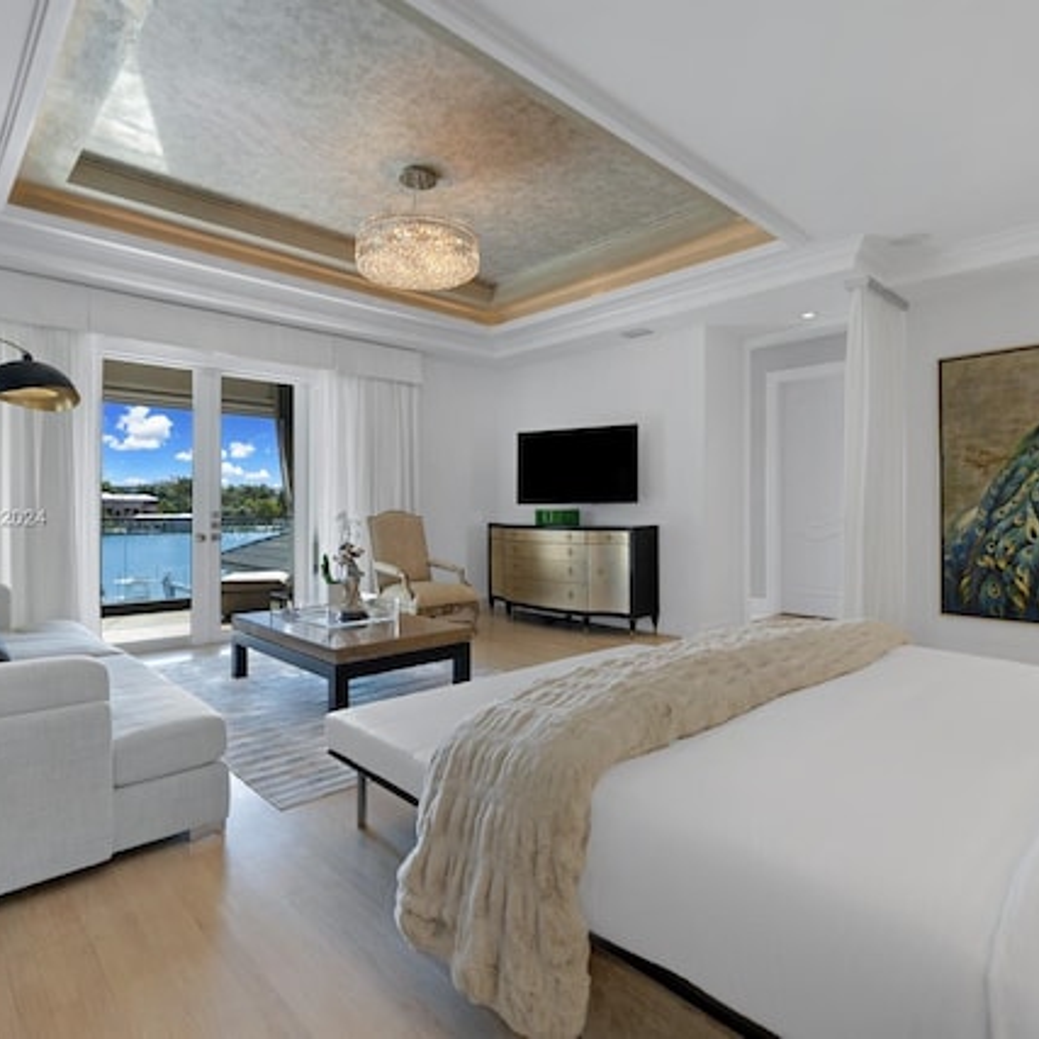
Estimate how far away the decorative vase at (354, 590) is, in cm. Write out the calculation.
Edges: (349, 566), (355, 621)
Real size: about 32.4 cm
Size in pixels = sqrt((355 - 349)^2 + (621 - 566)^2) = 55 px
Focal length: about 680 px
Distance from the camera = focal length * real size / size in pixels = 680 * 32.4 / 55 = 400.6 cm
